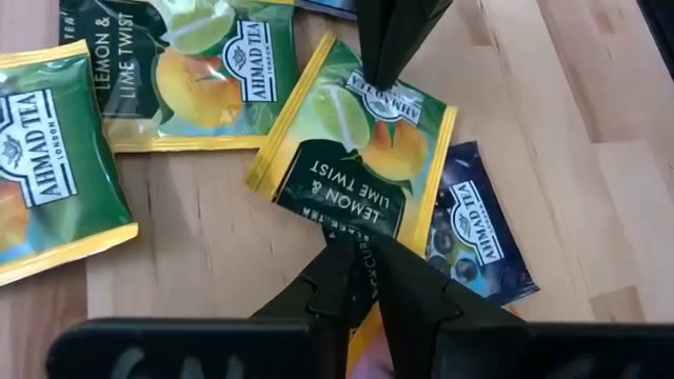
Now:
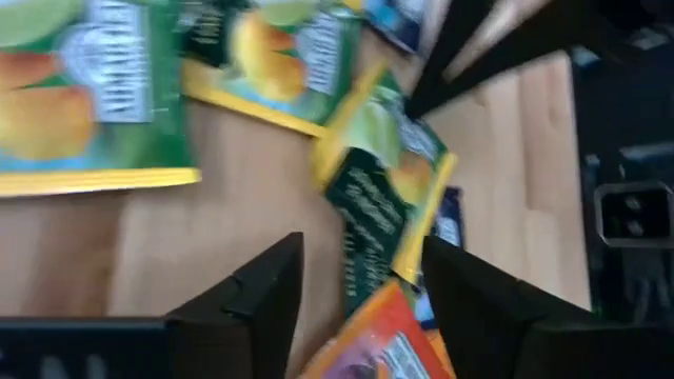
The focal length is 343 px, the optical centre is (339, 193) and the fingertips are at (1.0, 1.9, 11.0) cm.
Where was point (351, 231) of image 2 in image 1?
[330, 230]
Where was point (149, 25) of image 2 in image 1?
[53, 105]
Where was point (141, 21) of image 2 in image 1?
[47, 103]
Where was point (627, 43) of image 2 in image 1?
out of view
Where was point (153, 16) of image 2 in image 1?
[55, 96]
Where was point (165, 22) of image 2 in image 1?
[72, 96]
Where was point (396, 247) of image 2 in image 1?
[396, 232]
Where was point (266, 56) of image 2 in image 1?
[193, 87]
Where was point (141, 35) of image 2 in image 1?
[50, 116]
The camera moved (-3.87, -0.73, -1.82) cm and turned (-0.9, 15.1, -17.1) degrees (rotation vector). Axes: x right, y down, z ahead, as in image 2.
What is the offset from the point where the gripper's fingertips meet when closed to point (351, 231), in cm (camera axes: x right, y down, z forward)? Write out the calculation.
In image 1: (330, 230)
Lens distortion: small
Corrected for the turn = (330, 230) rotated by (0.9, -15.1, 17.1) degrees = (228, 208)
Shift in x = 228 − 351 = -123 px
Pixels from centre = 228 − 339 = -111 px
Depth = (focal length × move right − pixels from centre × move ahead) / shift = (343 × (-3.87) − (-111) × (-1.82)) / (-123) = (-1327.41 − 202.02) / (-123) = -1529.43 / (-123) = 12.4 cm
Right of the camera = (x − centre x) × depth / focal length = (351 − 339) × 12.4 / 343 = 0.4 cm
Down from the camera = (y − centre y) × depth / focal length = (231 − 193) × 12.4 / 343 = 1.4 cm
From the fingertips = (right, down, depth) − fingertips = (0.4, 1.4, 12.4) − (1.0, 1.9, 11.0) = (-0.6, -0.5, 1.4) cm
Between the fingers? no
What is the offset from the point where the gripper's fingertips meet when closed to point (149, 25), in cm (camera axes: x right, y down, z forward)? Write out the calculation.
In image 1: (53, 105)
Lens distortion: small
Corrected for the turn = (53, 105) rotated by (0.9, -15.1, 17.1) degrees = (-91, -52)
Shift in x = -91 − 149 = -240 px
Pixels from centre = -91 − 339 = -430 px
Depth = (focal length × move right − pixels from centre × move ahead) / shift = (343 × (-3.87) − (-430) × (-1.82)) / (-240) = (-1327.41 − 782.6) / (-240) = -2110.01 / (-240) = 8.8 cm
Right of the camera ≈ -5.0 cm
Down from the camera ≈ -4.4 cm
From the fingertips = (right, down, depth) − fingertips = (-5.0, -4.4, 8.8) − (1.0, 1.9, 11.0) = (-6.0, -6.3, -2.2) cm
Between the fingers? no
